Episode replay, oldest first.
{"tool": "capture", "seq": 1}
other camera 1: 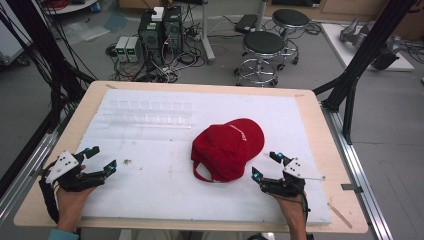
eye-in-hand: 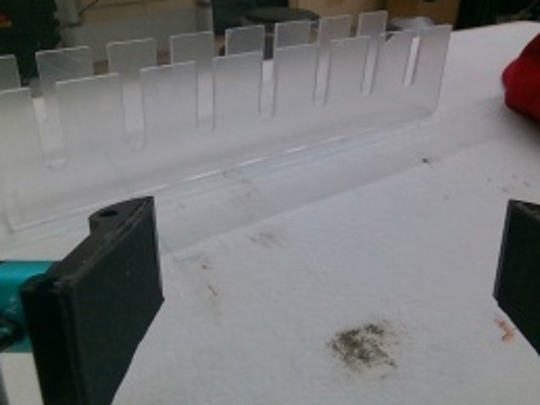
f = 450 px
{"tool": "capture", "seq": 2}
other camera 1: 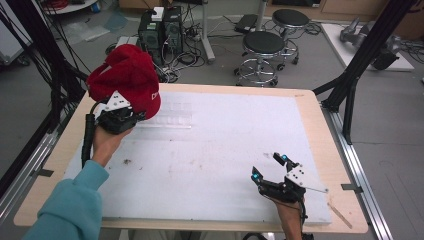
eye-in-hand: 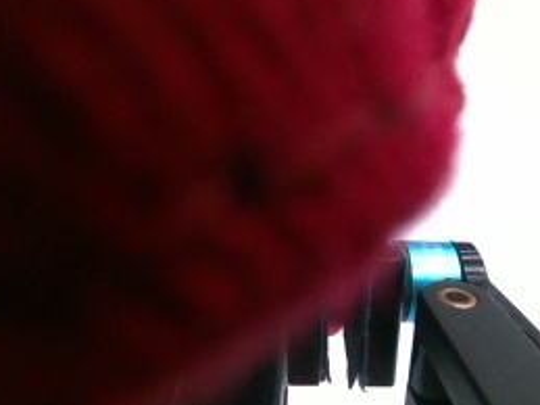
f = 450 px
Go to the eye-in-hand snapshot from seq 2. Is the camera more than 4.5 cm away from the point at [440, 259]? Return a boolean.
true
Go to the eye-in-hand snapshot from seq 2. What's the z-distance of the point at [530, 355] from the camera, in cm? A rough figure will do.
~6 cm
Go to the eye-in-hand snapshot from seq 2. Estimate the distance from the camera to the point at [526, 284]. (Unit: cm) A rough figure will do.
~24 cm
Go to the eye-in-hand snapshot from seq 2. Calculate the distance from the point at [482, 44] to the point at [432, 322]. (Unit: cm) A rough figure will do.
~41 cm
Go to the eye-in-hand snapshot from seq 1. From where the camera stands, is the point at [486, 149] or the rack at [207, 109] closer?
the rack at [207, 109]
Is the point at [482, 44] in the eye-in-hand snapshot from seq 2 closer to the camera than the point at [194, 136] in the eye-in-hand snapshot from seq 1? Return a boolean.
false
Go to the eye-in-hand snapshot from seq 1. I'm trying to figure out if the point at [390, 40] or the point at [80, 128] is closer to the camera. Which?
the point at [80, 128]
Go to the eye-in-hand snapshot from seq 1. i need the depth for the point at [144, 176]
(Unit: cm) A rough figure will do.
~25 cm
